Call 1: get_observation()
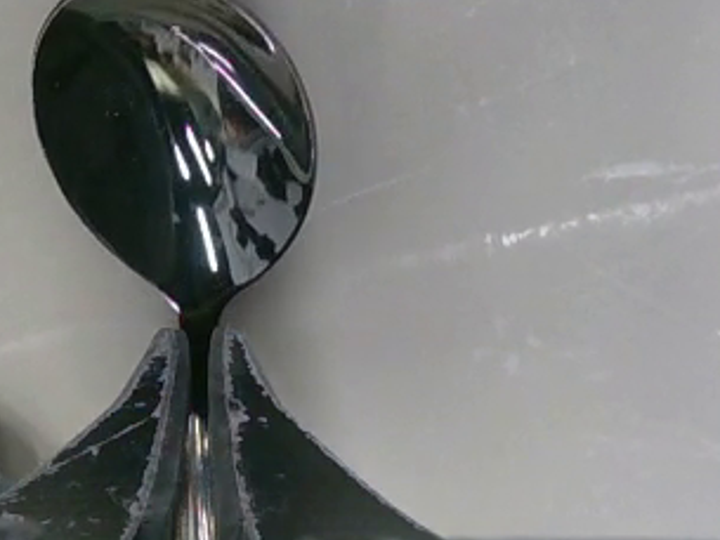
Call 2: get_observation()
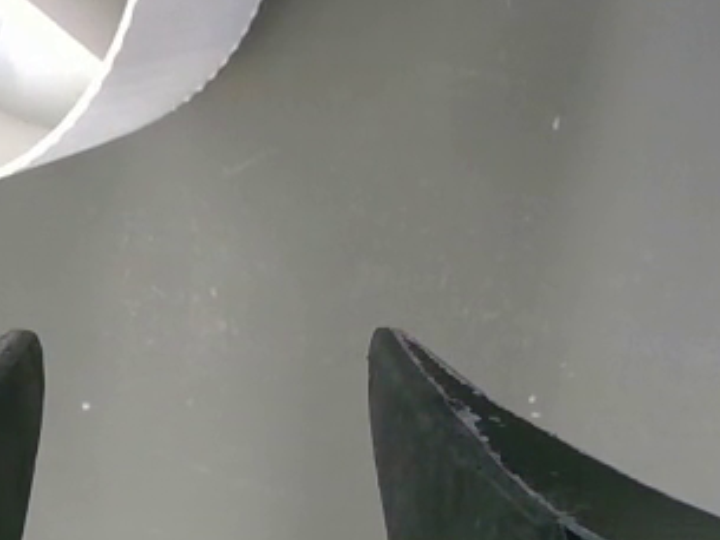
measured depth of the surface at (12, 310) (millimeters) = 353
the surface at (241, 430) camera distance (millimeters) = 332
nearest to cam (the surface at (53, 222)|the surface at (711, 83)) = surface at (711, 83)
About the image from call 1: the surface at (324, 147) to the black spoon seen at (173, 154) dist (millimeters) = 28
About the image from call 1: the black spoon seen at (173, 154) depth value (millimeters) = 120
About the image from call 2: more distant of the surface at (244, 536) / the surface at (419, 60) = surface at (244, 536)
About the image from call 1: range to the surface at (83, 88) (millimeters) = 119
